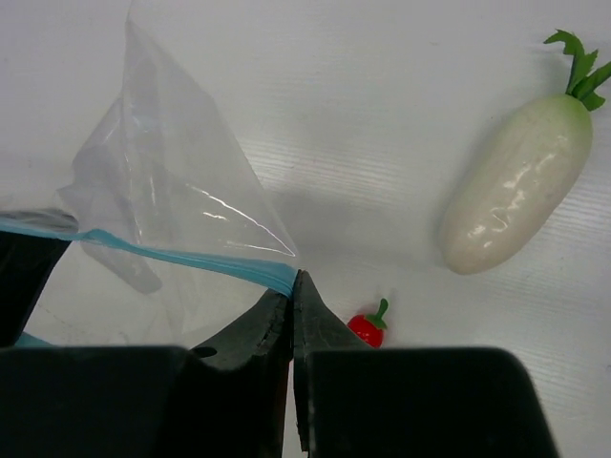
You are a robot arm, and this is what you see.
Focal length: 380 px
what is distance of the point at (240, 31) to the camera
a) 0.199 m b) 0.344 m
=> b) 0.344 m
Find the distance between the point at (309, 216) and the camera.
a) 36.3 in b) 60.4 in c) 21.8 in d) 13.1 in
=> d) 13.1 in
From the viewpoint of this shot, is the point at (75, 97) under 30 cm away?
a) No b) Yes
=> a) No
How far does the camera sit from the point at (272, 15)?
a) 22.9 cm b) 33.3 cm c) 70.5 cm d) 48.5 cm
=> b) 33.3 cm
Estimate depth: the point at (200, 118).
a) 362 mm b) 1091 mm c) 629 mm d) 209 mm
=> a) 362 mm
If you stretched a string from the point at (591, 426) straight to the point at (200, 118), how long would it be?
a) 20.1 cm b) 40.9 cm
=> b) 40.9 cm
